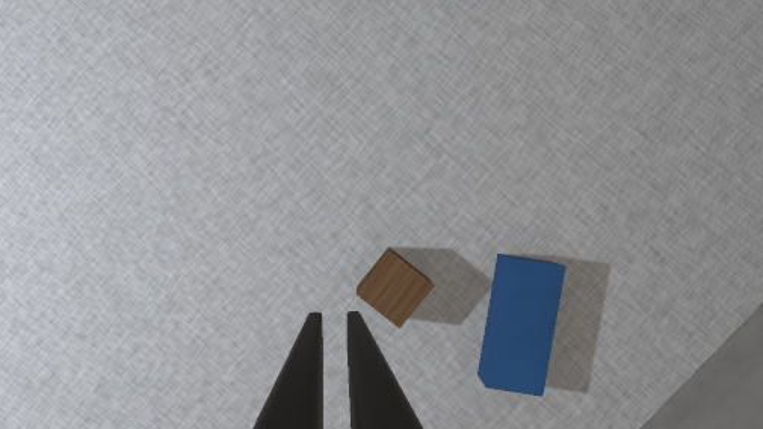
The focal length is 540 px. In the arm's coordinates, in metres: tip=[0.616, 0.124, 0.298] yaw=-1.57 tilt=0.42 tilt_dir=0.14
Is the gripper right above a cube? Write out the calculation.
Cube: pixel (395, 287)
Where the gripper would land: (360, 231)
Gap right in the image ≈ 0.025 m
Gap up in the image ≈ -0.039 m
Image right, in the arm's axes = (cos(yaw), sin(yaw)) = (cos(-1.57), sin(-1.57)) = (0.001, -1.000)
Image up, in the arm's axes = (-sin(yaw), cos(yaw)) = (1.000, 0.001)
Move = gap right × image right + gap up × image up = 0.025 × (0.001, -1.000) + (-0.039) × (1.000, 0.001) = (-0.039, -0.025) m
Target = tip + move = (0.616, 0.124) + (-0.039, -0.025) = (0.577, 0.099) m
Length of the move = √((-0.039)² + (-0.025)²) = 0.046 m
Lined up (within 0.02 m)? 0.046 ≥ 0.02, so no
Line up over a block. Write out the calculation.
Block: pixel (520, 324)
Where the gripper would land: (360, 231)
Gap right in the image ≈ 0.116 m
Gap up in the image ≈ -0.069 m
Image right, in the arm's axes = (cos(yaw), sin(yaw)) = (cos(-1.57), sin(-1.57)) = (0.001, -1.000)
Image up, in the arm's axes = (-sin(yaw), cos(yaw)) = (1.000, 0.001)
Move = gap right × image right + gap up × image up = 0.116 × (0.001, -1.000) + (-0.069) × (1.000, 0.001) = (-0.069, -0.116) m
Target = tip + move = (0.616, 0.124) + (-0.069, -0.116) = (0.547, 0.008) m
Length of the move = √((-0.069)² + (-0.116)²) = 0.135 m
Lined up before moving (within 0.02 m)? 0.135 ≥ 0.02, so no
